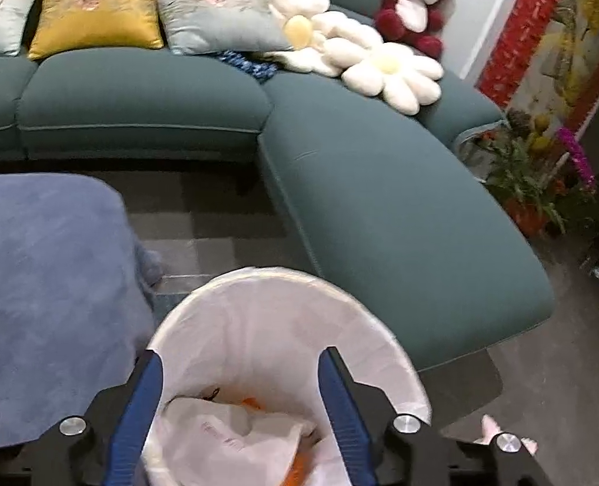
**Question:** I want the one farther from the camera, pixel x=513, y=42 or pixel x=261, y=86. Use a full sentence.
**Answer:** Seen from the camera, of pixel x=513, y=42 and pixel x=261, y=86 the further one is pixel x=513, y=42.

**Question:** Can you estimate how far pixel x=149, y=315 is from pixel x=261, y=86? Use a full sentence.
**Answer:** The segment joining pixel x=261, y=86 and pixel x=149, y=315 has a length of 91.1 cm.

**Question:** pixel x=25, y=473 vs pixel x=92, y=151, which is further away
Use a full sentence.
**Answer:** Between pixel x=25, y=473 and pixel x=92, y=151, the object deeper in the scene is pixel x=92, y=151.

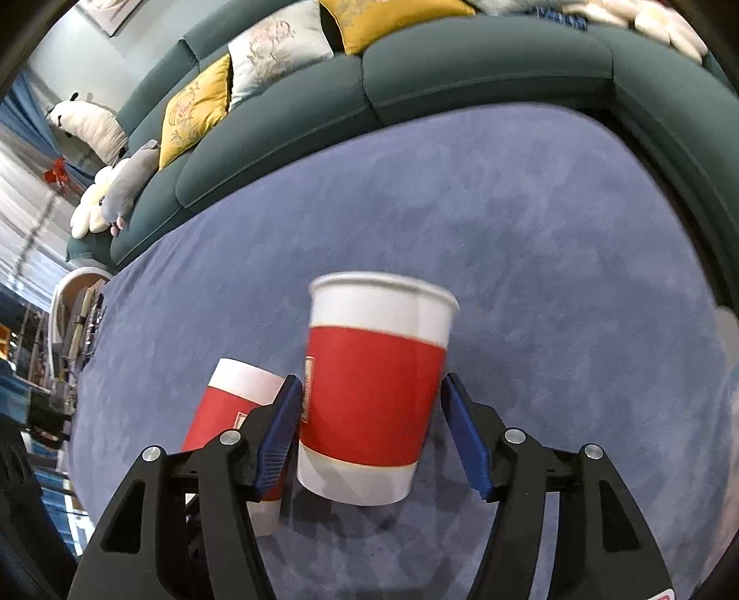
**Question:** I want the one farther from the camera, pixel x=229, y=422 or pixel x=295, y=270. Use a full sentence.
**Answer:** Seen from the camera, of pixel x=229, y=422 and pixel x=295, y=270 the further one is pixel x=295, y=270.

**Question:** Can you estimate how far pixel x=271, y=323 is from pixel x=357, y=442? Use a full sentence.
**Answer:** The segment joining pixel x=357, y=442 and pixel x=271, y=323 has a length of 13.2 cm.

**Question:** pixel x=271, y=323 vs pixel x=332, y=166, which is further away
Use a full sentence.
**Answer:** Between pixel x=271, y=323 and pixel x=332, y=166, the object deeper in the scene is pixel x=332, y=166.

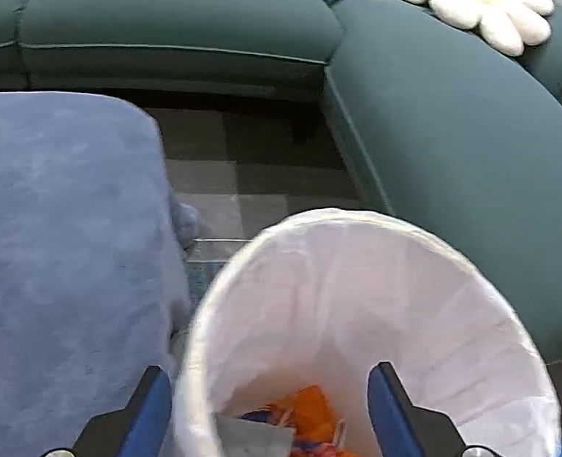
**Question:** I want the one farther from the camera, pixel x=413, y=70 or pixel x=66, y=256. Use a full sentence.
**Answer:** Seen from the camera, of pixel x=413, y=70 and pixel x=66, y=256 the further one is pixel x=413, y=70.

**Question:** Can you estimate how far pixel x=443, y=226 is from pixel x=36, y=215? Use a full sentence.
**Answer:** The segment joining pixel x=36, y=215 and pixel x=443, y=226 has a length of 51.8 cm.

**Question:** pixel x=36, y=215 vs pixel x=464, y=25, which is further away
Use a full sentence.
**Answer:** Between pixel x=36, y=215 and pixel x=464, y=25, the object deeper in the scene is pixel x=464, y=25.

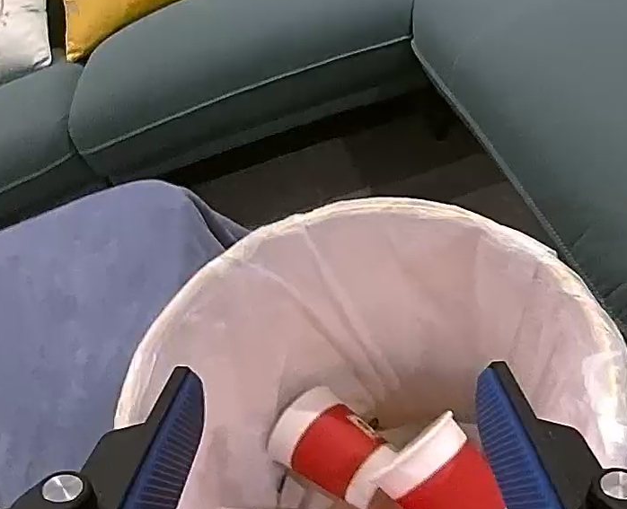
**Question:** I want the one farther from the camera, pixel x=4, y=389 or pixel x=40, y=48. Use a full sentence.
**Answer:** Seen from the camera, of pixel x=4, y=389 and pixel x=40, y=48 the further one is pixel x=40, y=48.

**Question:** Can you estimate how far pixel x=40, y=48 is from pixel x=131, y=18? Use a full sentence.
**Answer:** The segment joining pixel x=131, y=18 and pixel x=40, y=48 has a length of 24.8 cm.

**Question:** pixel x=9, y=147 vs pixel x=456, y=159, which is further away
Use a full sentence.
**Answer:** Between pixel x=9, y=147 and pixel x=456, y=159, the object deeper in the scene is pixel x=456, y=159.

